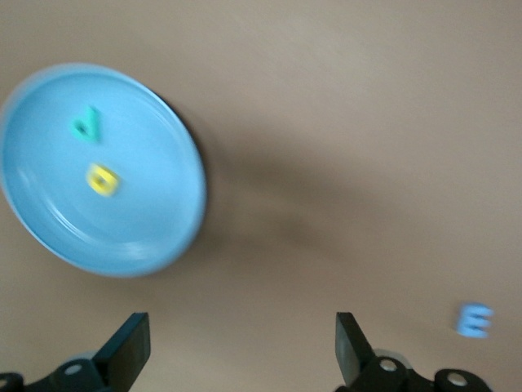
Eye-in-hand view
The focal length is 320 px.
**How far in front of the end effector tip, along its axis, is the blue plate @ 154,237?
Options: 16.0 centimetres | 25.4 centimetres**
16.0 centimetres

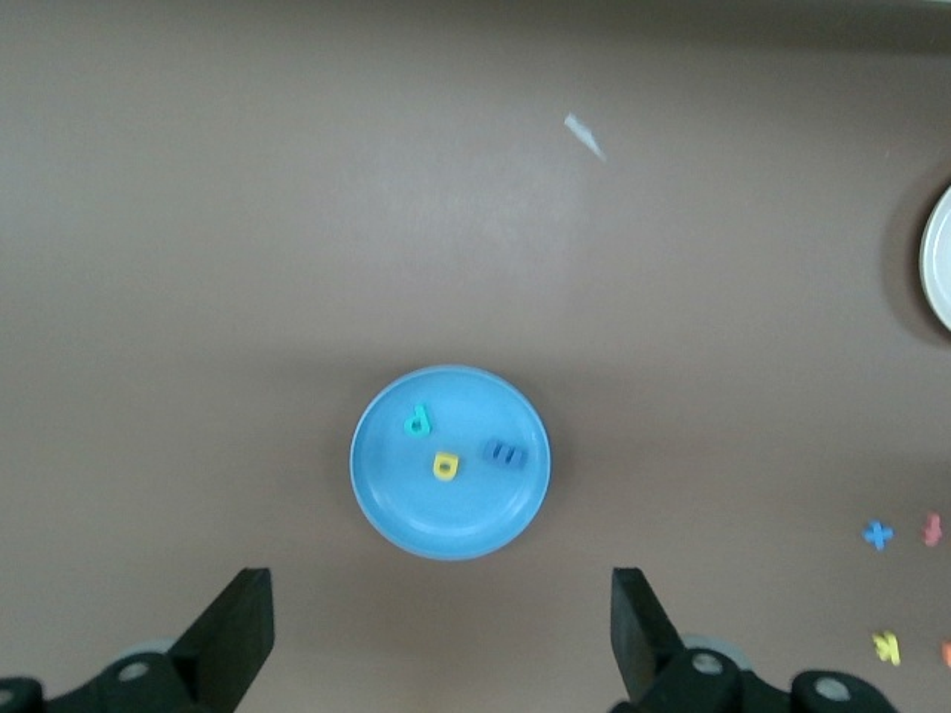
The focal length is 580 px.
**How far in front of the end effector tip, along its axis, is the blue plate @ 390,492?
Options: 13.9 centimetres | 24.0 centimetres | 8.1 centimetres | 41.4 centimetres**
41.4 centimetres

